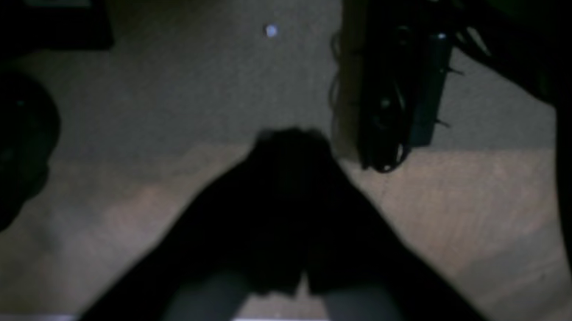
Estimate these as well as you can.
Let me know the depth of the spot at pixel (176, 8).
20.9 in
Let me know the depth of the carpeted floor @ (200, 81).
23.2 in
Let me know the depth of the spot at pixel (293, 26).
21.1 in
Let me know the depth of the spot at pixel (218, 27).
21.4 in
